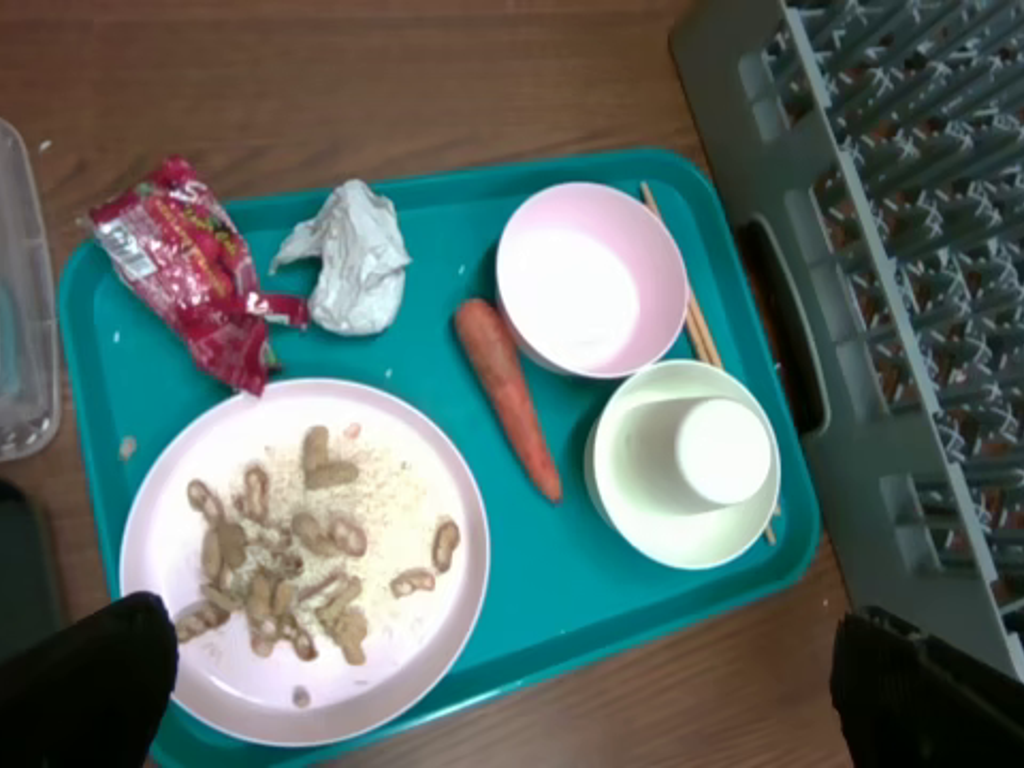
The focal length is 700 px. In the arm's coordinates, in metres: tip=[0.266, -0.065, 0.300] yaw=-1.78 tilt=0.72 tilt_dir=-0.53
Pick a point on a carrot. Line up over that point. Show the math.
Carrot: at (483, 331)
Going straight down, the gripper lands at: (356, 562)
Offset right in the image ~ 0.063 m
Offset up in the image ~ 0.130 m
Image right, in the arm's axes = (cos(yaw), sin(yaw)) = (cos(-1.78), sin(-1.78)) = (-0.208, -0.978)
Image up, in the arm's axes = (-sin(yaw), cos(yaw)) = (0.978, -0.208)
Move = offset right * image right + offset up * image up = 0.063 * (-0.208, -0.978) + 0.130 * (0.978, -0.208) = (0.114, -0.089) m
Goal = tip + move = (0.266, -0.065) + (0.114, -0.089) = (0.380, -0.154) m
Distance to move = sqrt(0.114**2 + (-0.089)**2) = 0.145 m
Lined up to begin with (within 0.02 m)? 0.145 >= 0.02, so no
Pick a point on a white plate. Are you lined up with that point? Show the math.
White plate: at (235, 685)
Going straight down, the gripper lands at: (356, 562)
Offset right in the image ~ -0.057 m
Offset up in the image ~ -0.062 m
Image right, in the arm's axes = (cos(yaw), sin(yaw)) = (cos(-1.78), sin(-1.78)) = (-0.208, -0.978)
Image up, in the arm's axes = (-sin(yaw), cos(yaw)) = (0.978, -0.208)
Move = offset right * image right + offset up * image up = -0.057 * (-0.208, -0.978) + (-0.062) * (0.978, -0.208) = (-0.049, 0.069) m
Goal = tip + move = (0.266, -0.065) + (-0.049, 0.069) = (0.217, 0.004) m
Distance to move = sqrt((-0.049)**2 + 0.069**2) = 0.085 m
Lined up (within 0.02 m)? 0.085 >= 0.02, so no
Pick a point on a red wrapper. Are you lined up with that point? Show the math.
Red wrapper: at (169, 235)
Going straight down, the gripper lands at: (356, 562)
Offset right in the image ~ -0.107 m
Offset up in the image ~ 0.166 m
Image right, in the arm's axes = (cos(yaw), sin(yaw)) = (cos(-1.78), sin(-1.78)) = (-0.208, -0.978)
Image up, in the arm's axes = (-sin(yaw), cos(yaw)) = (0.978, -0.208)
Move = offset right * image right + offset up * image up = -0.107 * (-0.208, -0.978) + 0.166 * (0.978, -0.208) = (0.185, 0.070) m
Goal = tip + move = (0.266, -0.065) + (0.185, 0.070) = (0.451, 0.005) m
Distance to move = sqrt(0.185**2 + 0.070**2) = 0.198 m
Lined up (within 0.02 m)? 0.198 >= 0.02, so no
